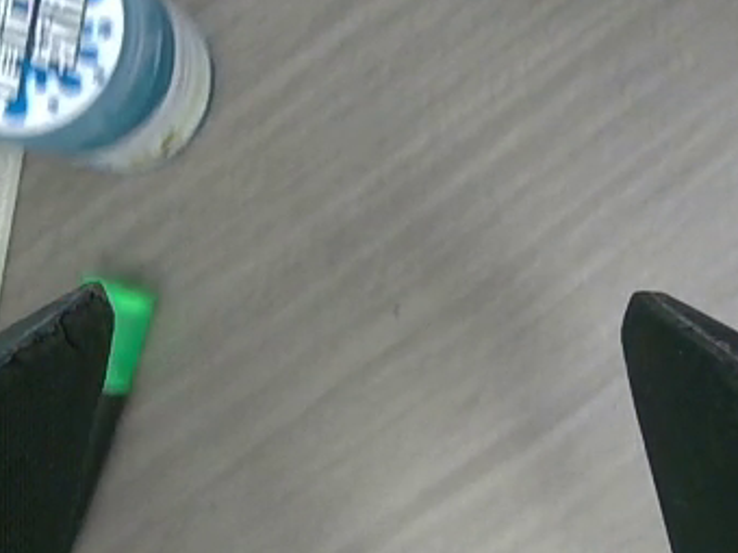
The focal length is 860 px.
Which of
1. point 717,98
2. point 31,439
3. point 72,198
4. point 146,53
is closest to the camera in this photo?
point 31,439

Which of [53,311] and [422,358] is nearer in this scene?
[53,311]

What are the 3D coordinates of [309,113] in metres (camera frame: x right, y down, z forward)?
(-0.021, -0.057, 0.295)

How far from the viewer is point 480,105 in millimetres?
287

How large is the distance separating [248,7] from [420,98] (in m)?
0.07

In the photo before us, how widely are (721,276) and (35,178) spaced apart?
241mm

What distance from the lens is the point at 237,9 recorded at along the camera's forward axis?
29.8 cm

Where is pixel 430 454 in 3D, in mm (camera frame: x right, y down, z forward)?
(21, 59, 290)

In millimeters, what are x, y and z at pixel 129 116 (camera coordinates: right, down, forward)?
(-70, -47, 248)

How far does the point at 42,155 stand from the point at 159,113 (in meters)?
0.07

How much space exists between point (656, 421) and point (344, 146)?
0.18 m

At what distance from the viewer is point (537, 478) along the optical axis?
28.6 centimetres

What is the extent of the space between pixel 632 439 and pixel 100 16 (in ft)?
0.69

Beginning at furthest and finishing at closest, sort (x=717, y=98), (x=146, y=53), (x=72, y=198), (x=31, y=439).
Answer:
(x=72, y=198), (x=717, y=98), (x=146, y=53), (x=31, y=439)

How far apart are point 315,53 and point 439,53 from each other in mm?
43

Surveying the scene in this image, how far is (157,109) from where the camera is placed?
0.850ft

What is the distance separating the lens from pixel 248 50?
0.30 meters

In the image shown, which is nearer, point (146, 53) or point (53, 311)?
point (53, 311)

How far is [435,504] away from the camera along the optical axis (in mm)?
290

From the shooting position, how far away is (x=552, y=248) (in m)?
0.28

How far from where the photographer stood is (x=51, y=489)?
12.7cm

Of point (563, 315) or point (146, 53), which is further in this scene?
point (563, 315)

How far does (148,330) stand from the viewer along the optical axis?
303 mm
